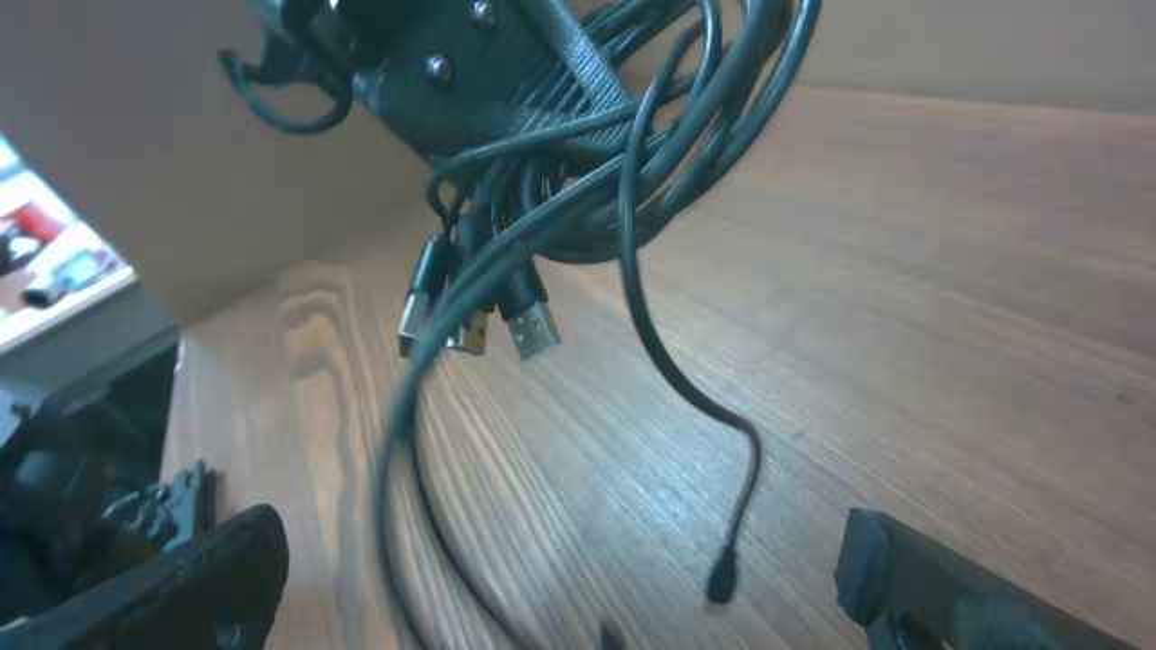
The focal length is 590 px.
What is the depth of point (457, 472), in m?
0.402
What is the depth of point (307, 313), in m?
0.693
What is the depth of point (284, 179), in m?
0.777
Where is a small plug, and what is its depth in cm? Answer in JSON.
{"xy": [524, 307], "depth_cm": 15.3}
